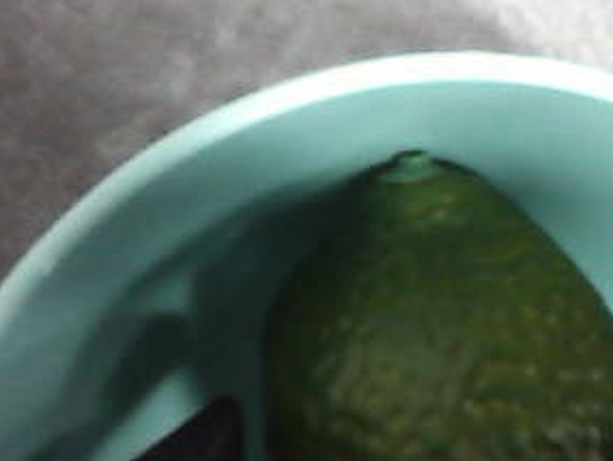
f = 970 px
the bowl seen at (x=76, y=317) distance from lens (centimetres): 11.6
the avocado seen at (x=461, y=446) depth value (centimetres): 9.8
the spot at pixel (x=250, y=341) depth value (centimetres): 15.7
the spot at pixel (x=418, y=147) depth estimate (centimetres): 12.5
